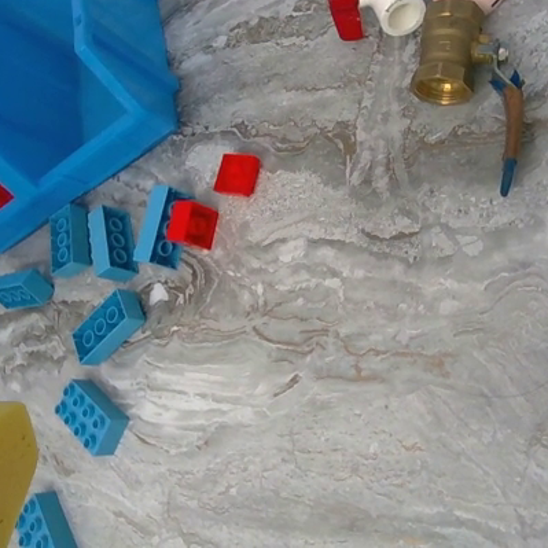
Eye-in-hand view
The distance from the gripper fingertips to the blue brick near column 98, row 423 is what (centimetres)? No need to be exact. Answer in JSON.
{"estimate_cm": 37}
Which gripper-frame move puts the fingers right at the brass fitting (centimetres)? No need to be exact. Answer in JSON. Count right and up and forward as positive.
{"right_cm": 10, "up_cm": 3, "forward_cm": 26}
